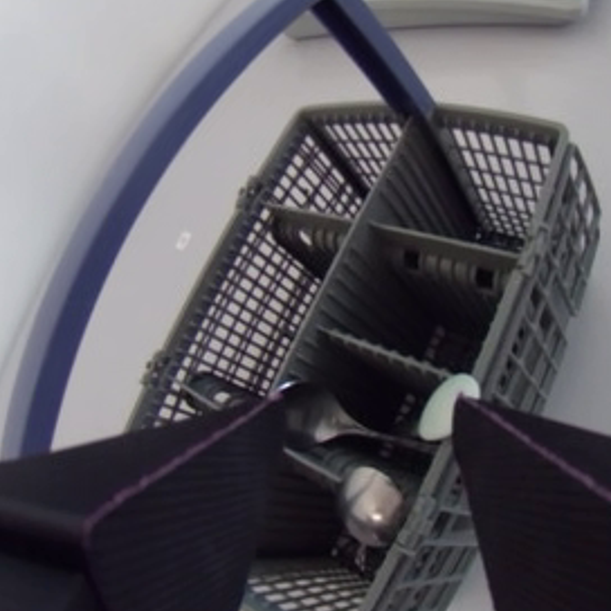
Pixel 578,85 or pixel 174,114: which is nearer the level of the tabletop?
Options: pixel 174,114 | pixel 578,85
pixel 578,85
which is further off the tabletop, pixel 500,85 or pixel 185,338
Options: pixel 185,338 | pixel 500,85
pixel 185,338
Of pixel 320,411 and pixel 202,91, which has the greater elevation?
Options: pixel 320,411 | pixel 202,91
pixel 202,91
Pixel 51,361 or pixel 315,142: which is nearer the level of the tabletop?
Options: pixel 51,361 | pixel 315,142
pixel 315,142
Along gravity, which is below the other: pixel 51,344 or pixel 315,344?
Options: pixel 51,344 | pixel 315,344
pixel 315,344
